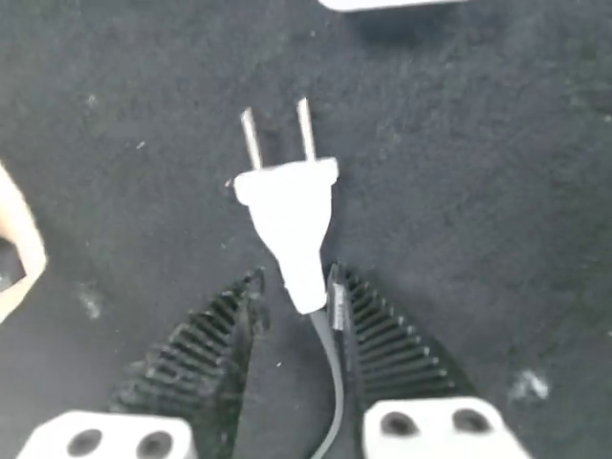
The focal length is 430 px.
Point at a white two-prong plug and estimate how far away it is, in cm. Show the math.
Location: (288, 201)
Edge pixels: (239, 200), (331, 209)
Apparent span = sqrt((331 - 239)^2 + (209 - 200)^2) = 92 px
True span: about 2.4 cm
Depth = focal length * true span / apparent span = 430 * 2.4 / 92 = 11.2 cm
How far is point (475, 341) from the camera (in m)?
0.12
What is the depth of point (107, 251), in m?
0.13
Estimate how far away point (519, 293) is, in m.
0.12
